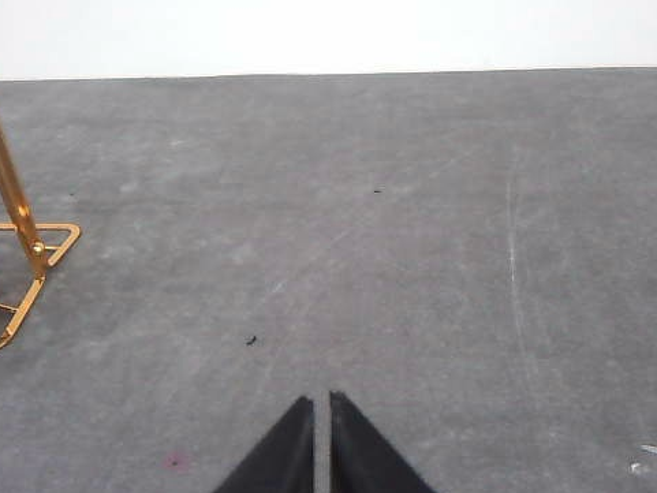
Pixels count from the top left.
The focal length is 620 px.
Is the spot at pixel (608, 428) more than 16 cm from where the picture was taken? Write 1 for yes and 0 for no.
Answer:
1
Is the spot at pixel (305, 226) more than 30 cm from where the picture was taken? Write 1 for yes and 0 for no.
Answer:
1
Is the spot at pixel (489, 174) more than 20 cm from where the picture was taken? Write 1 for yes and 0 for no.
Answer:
1
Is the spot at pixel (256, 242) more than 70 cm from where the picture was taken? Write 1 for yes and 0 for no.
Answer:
0
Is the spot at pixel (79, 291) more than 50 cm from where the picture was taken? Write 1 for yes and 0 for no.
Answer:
0
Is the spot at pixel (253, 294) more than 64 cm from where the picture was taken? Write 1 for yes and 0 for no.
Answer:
0
